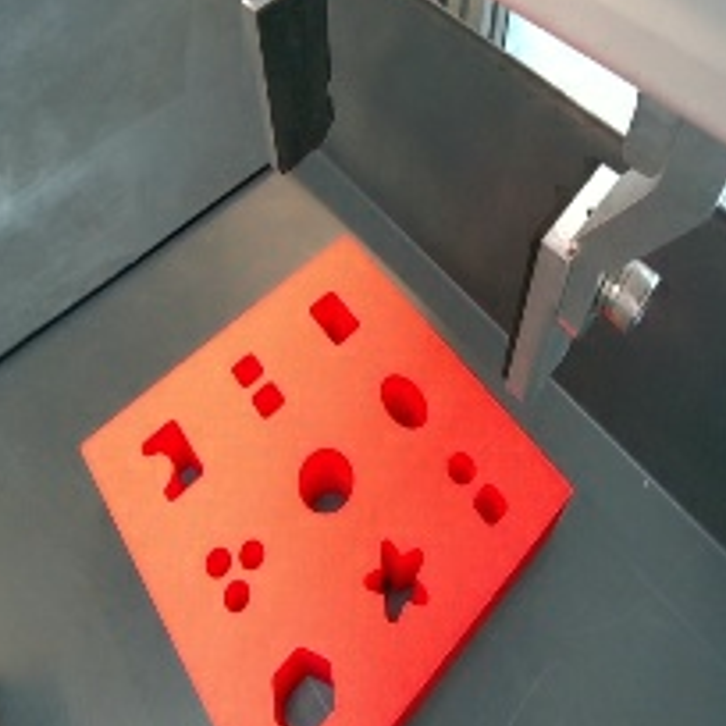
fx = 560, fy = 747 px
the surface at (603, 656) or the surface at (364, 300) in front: The surface at (603, 656).
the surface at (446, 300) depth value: 0.479 m.
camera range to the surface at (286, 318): 0.405 m.
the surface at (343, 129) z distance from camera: 0.530 m.
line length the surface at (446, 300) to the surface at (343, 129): 0.164 m.
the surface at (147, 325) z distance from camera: 0.468 m.
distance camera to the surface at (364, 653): 0.306 m.
